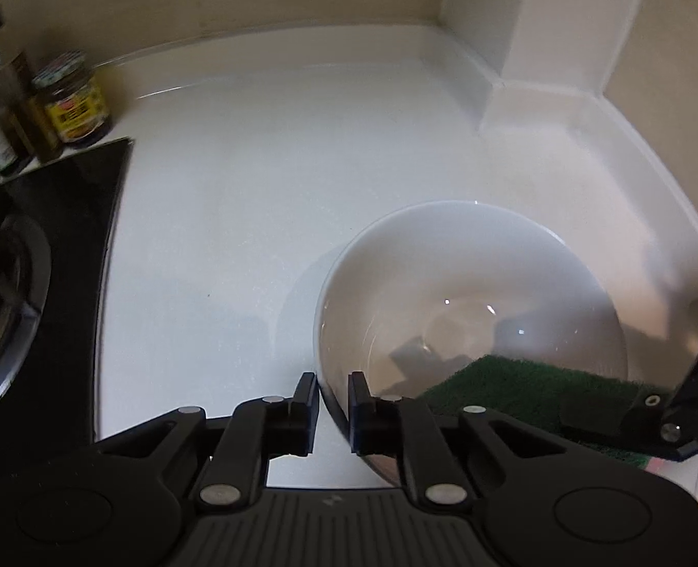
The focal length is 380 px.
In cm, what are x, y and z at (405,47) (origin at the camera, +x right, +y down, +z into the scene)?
(7.0, -28.5, 40.0)

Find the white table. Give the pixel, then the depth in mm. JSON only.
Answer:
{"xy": [231, 204], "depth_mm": 287}

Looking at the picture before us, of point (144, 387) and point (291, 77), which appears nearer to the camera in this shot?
point (144, 387)

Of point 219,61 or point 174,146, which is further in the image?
point 219,61

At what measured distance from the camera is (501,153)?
1.109 ft

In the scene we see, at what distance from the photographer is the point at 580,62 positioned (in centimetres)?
29.8

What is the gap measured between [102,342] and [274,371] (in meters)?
0.126

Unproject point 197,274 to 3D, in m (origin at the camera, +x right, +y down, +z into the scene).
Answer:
(-0.105, -0.007, 0.254)

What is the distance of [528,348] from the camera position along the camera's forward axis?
20.2 centimetres

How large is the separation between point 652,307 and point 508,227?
20.3 centimetres

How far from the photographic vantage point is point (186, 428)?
3.08 inches

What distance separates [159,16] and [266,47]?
0.426 ft

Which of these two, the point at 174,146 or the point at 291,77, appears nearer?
the point at 174,146

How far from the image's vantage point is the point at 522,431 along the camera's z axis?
0.078 meters

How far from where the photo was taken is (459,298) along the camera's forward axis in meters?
0.210

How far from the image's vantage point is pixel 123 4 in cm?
27.5

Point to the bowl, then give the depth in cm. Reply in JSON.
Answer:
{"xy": [469, 286], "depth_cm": 20.5}

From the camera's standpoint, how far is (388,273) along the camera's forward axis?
0.184 metres

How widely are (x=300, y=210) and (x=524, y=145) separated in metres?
0.241
